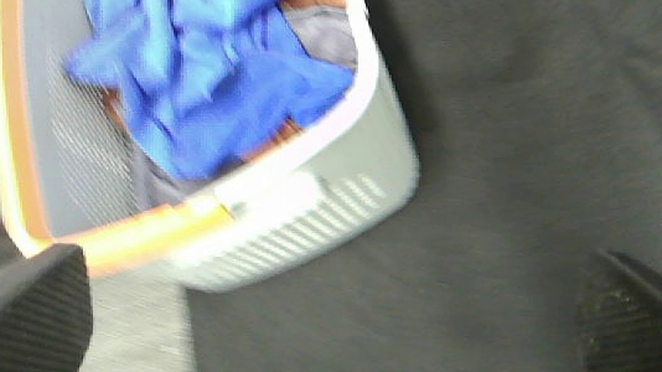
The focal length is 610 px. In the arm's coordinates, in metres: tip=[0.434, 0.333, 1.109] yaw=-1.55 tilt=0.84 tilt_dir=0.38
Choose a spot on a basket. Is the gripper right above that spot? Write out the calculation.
Basket: pixel (316, 220)
Going straight down, the gripper lands at: (513, 368)
Error right in the picture ~ -0.120 m
Error up in the picture ~ 0.097 m
Picture right, in the arm's axes = (cos(yaw), sin(yaw)) = (cos(-1.55), sin(-1.55)) = (0.021, -1.000)
Picture up, in the arm's axes = (-sin(yaw), cos(yaw)) = (1.000, 0.021)
Move = error right * picture right + error up * picture up = -0.120 * (0.021, -1.000) + 0.097 * (1.000, 0.021) = (0.094, 0.122) m
Goal = tip + move = (0.434, 0.333) + (0.094, 0.122) = (0.528, 0.455) m
Length of the move = sqrt(0.094**2 + 0.122**2) = 0.154 m
Lined up (within 0.02 m)? 0.154 >= 0.02, so no
